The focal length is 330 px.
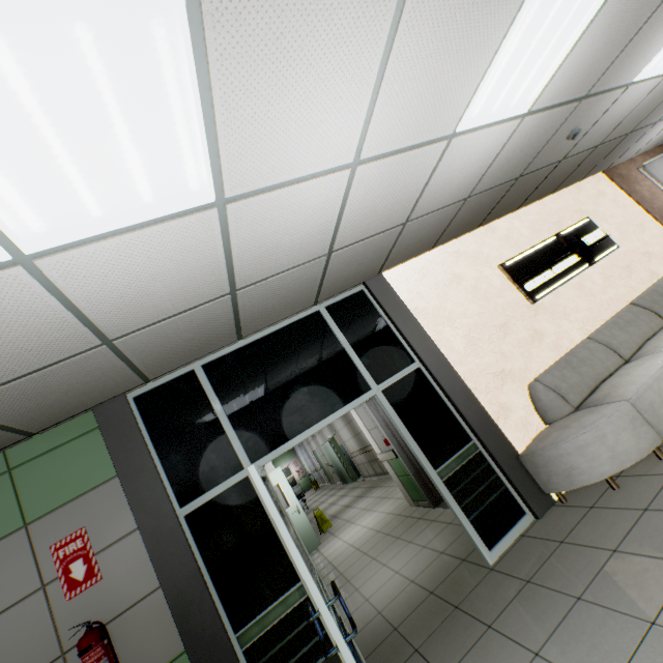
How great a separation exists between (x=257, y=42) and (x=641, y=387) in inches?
172

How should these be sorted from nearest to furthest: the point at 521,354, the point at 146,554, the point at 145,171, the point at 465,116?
the point at 145,171 < the point at 465,116 < the point at 146,554 < the point at 521,354

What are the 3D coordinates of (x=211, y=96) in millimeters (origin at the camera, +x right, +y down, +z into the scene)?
(-529, -1038, 1467)

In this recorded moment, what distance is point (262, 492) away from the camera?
2.35 m

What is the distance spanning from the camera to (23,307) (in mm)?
1812

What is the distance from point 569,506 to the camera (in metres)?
3.38

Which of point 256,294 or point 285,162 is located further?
point 256,294

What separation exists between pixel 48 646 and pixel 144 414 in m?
1.75

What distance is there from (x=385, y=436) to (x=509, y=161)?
4.60 meters

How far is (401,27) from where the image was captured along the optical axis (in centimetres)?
168

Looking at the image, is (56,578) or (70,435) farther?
(70,435)

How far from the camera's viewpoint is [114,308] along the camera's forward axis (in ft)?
7.25

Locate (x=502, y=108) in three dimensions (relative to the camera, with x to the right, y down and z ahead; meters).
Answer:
(1.45, -1.88, 2.80)

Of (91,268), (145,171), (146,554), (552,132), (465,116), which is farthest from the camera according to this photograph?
(552,132)

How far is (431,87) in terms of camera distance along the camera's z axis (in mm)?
2139

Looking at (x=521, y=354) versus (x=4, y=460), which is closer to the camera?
(x=4, y=460)

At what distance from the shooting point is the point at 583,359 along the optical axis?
4.24m

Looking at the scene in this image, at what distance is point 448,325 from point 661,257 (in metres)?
4.73

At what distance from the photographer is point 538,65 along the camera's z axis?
2578 millimetres

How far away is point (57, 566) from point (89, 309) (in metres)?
2.22

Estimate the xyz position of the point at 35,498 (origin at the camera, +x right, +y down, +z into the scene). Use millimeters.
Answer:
(-2525, 1428, 2830)

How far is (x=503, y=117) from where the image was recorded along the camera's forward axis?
293 centimetres

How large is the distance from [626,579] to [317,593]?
2.08 meters
